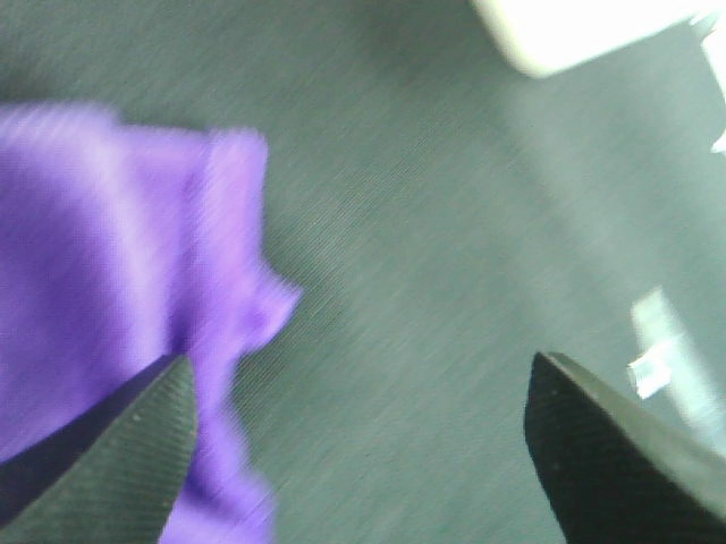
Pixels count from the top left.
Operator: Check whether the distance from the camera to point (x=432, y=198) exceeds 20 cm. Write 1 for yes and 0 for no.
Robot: 1
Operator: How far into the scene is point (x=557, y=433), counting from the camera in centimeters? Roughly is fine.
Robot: 11
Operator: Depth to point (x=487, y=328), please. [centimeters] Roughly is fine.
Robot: 31
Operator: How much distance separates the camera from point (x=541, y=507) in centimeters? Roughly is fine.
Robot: 30
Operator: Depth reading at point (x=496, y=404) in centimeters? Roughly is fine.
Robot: 30
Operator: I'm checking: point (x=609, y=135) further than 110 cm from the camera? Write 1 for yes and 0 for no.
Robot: 0
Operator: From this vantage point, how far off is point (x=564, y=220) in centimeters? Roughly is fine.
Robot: 39
